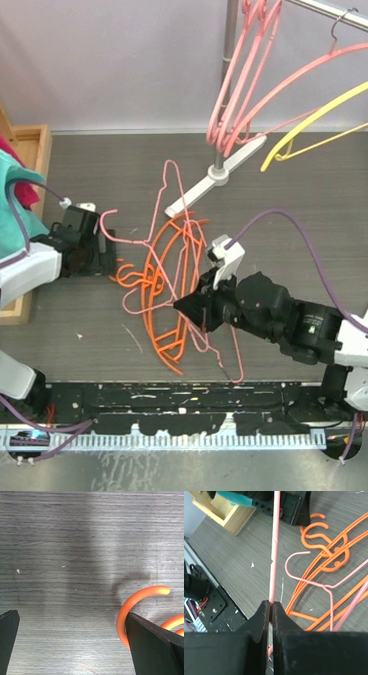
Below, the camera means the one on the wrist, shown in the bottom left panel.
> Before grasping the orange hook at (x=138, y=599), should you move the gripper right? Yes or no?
yes
